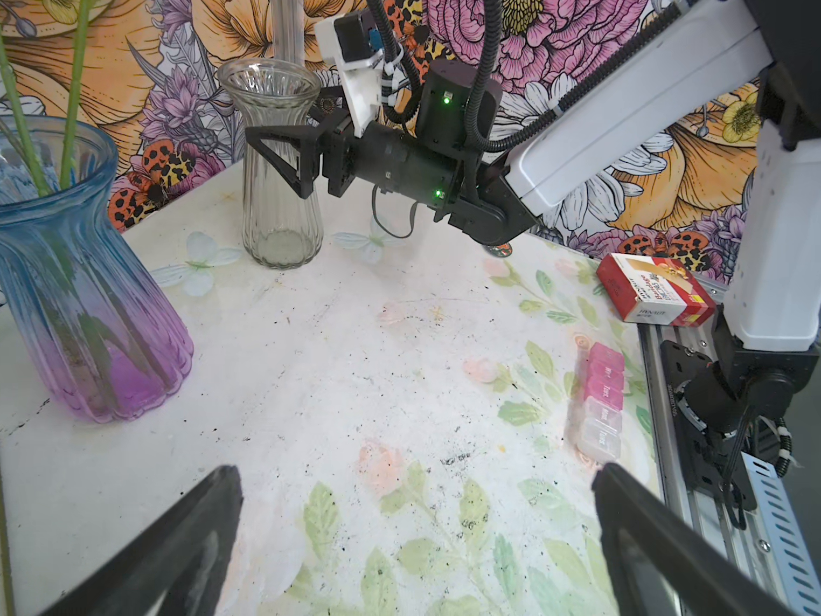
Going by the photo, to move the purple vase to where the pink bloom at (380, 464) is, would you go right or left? right
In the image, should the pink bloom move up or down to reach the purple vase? up
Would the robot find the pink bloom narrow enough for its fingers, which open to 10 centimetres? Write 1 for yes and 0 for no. 1
